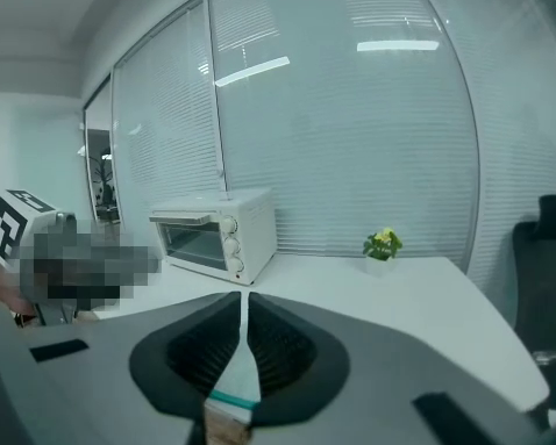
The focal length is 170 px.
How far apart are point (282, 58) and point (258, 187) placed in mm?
557

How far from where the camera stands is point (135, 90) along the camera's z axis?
772mm

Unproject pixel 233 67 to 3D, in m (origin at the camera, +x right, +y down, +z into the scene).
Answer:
(-0.173, -0.700, 0.608)

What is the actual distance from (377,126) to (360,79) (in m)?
0.184

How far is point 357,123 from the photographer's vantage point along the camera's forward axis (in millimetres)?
566

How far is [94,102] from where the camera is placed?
100.0cm

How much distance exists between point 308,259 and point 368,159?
43.1 centimetres

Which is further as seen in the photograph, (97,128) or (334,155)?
(97,128)

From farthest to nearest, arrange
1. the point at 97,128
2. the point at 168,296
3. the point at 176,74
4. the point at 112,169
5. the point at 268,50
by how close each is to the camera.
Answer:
1. the point at 97,128
2. the point at 112,169
3. the point at 176,74
4. the point at 268,50
5. the point at 168,296

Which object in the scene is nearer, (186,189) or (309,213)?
(309,213)

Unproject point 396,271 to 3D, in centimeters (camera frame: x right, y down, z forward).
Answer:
(40.3, 16.6, 55.3)

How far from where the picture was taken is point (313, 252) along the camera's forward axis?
738 mm

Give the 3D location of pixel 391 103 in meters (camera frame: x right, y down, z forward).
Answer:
(0.421, -0.406, 0.512)

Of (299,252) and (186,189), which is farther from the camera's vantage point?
(186,189)

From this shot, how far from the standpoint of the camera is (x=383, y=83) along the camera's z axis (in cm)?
49.5

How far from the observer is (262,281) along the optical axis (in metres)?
0.564

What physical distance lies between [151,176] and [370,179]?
116.4cm

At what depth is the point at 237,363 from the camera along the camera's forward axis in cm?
29.0

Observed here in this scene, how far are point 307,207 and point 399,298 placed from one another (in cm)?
43.5

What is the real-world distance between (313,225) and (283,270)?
0.707 feet

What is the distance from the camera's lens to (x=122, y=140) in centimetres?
91.2

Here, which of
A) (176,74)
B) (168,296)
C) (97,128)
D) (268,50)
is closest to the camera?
(168,296)

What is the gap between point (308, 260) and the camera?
0.685 meters
